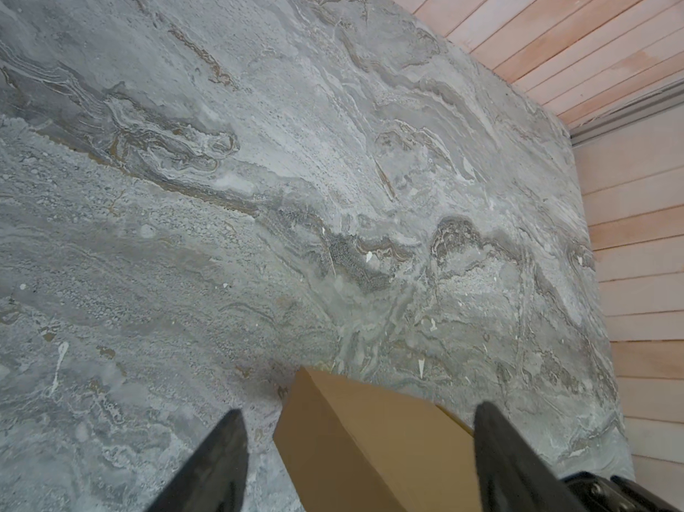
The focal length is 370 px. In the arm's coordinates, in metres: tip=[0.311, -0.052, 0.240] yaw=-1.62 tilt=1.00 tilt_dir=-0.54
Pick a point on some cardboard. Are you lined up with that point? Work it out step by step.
Cardboard: at (376, 453)
Spot straight below the gripper: (165, 391)
Error right in the image: about 0.086 m
Error up in the image: about -0.028 m
Image right, in the arm's axes = (cos(yaw), sin(yaw)) = (cos(-1.62), sin(-1.62)) = (-0.049, -0.999)
Image up, in the arm's axes = (-sin(yaw), cos(yaw)) = (0.999, -0.049)
Move = error right * image right + error up * image up = 0.086 * (-0.049, -0.999) + (-0.028) * (0.999, -0.049) = (-0.032, -0.085) m
Target = tip + move = (0.311, -0.052) + (-0.032, -0.085) = (0.279, -0.137) m
Distance to move = sqrt((-0.032)^2 + (-0.085)^2) = 0.091 m
Lined up (within 0.02 m)? 0.091 >= 0.02, so no
